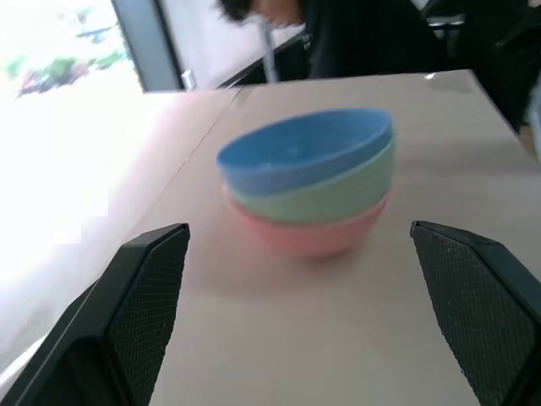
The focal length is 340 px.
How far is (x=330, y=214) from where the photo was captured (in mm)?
215

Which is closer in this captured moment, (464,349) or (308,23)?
(464,349)

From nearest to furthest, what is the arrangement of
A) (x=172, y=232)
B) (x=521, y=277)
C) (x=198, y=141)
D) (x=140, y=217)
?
1. (x=521, y=277)
2. (x=172, y=232)
3. (x=140, y=217)
4. (x=198, y=141)

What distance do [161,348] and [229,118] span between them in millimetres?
519

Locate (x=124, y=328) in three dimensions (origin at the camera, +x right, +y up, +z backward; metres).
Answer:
(-0.027, -0.023, -0.062)

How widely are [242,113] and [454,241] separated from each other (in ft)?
1.750

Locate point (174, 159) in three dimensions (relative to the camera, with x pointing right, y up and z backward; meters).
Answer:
(-0.132, 0.063, -0.460)

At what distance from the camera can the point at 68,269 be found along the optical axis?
0.309 metres

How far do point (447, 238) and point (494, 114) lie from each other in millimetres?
429

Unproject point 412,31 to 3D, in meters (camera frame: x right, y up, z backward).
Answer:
(0.346, 0.422, -0.801)

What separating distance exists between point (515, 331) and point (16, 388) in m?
0.086

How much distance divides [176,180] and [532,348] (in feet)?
1.282

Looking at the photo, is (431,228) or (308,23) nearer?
(431,228)

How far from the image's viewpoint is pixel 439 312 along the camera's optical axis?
3.45 inches

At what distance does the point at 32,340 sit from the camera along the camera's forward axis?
25.0cm

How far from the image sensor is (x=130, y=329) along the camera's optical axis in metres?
0.064

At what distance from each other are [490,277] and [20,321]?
329mm

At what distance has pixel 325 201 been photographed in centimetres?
21.0

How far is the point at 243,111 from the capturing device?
1.923 feet

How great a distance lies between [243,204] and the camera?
0.234 m

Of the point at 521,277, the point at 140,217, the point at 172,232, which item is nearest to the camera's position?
the point at 521,277

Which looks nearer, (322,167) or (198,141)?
(322,167)

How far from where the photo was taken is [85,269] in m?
0.305
